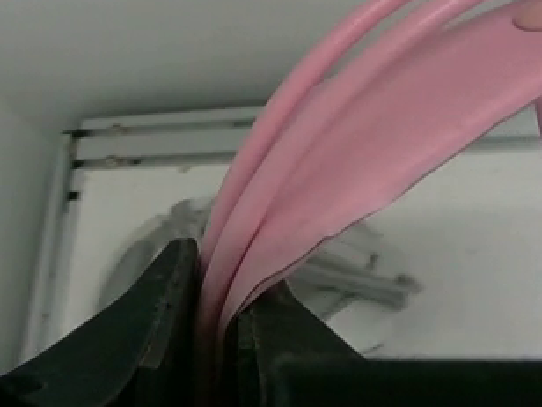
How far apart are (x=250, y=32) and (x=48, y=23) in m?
0.15

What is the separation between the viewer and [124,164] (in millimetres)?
588

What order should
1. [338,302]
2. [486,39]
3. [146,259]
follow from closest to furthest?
[486,39], [338,302], [146,259]

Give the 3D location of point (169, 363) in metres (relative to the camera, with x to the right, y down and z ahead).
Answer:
(-0.014, 0.021, 0.092)

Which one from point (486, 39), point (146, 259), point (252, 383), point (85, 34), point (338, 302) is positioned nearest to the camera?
point (252, 383)

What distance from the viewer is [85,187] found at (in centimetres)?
58.2

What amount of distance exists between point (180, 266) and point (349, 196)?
0.04m

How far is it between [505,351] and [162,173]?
0.29 m

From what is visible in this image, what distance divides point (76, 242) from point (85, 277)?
1.31 inches

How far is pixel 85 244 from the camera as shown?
56.1 cm

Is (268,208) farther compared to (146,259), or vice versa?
(146,259)

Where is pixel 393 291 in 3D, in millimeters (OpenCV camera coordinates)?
(72, 52, 412)

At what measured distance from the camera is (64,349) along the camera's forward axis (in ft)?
0.29

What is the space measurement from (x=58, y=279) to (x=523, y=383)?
56.0cm

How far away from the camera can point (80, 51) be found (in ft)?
1.77

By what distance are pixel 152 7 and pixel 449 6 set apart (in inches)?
15.87

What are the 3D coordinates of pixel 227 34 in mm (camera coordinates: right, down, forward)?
(-33, -126, 510)

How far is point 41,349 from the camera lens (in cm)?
55.1

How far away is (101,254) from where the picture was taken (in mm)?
552

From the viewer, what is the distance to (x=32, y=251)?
2.148 feet

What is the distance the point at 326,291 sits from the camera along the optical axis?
1.317 feet

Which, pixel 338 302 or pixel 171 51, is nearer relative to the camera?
pixel 338 302

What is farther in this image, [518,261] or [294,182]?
[518,261]
